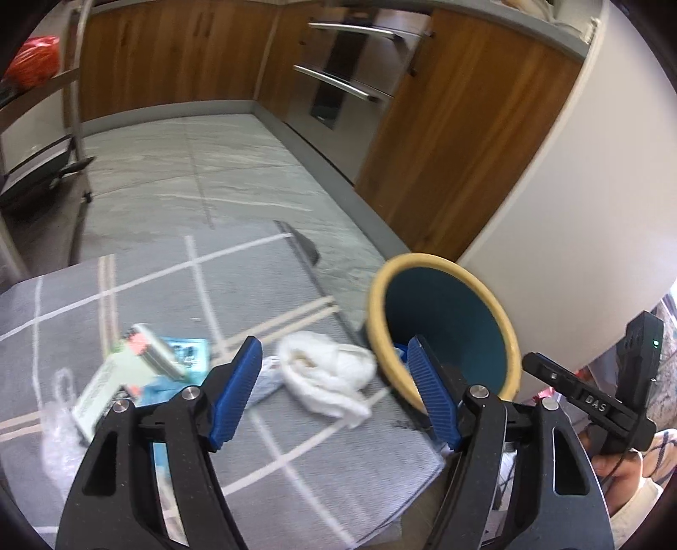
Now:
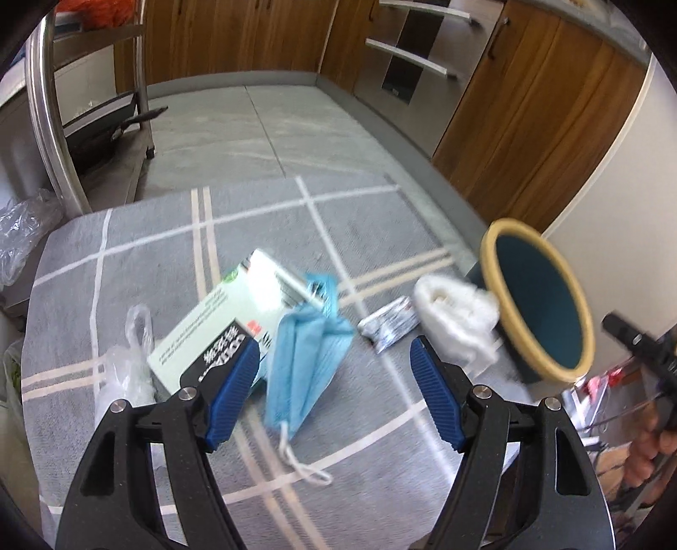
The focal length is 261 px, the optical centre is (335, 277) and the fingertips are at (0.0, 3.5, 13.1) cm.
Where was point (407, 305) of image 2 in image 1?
[273, 365]
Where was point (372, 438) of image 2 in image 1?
[242, 483]
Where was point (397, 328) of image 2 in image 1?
[264, 386]
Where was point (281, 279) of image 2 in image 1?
[152, 349]
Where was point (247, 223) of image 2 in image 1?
[141, 290]
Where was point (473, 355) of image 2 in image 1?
[340, 413]
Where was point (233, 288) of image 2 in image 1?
[120, 358]
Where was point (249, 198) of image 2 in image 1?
[145, 263]
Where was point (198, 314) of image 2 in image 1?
[101, 378]
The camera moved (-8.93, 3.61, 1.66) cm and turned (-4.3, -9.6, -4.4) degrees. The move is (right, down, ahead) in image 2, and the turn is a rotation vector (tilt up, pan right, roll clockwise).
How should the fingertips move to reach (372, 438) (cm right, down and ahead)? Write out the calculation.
Same point in image 1: (242, 483)
Lens distortion: too large to triangulate
Depth by eye: about 16.7 cm
Right of the camera: about 2.8 cm
Down from the camera: about 12.0 cm
From the fingertips = (right, down, depth) - fingertips = (2.8, 12.0, 16.7) - (0.0, 3.5, 13.1) = (2.8, 8.5, 3.6) cm
Is that point where the fingertips would close? no
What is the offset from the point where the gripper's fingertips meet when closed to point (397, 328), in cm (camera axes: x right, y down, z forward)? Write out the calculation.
Same point in image 1: (264, 386)
Lens distortion: too large to triangulate
Depth by eye: about 21.6 cm
Right of the camera: about 5.4 cm
Down from the camera: about 4.4 cm
From the fingertips = (right, down, depth) - fingertips = (5.4, 4.4, 21.6) - (0.0, 3.5, 13.1) = (5.4, 0.9, 8.5) cm
Is that point where the fingertips would close? no
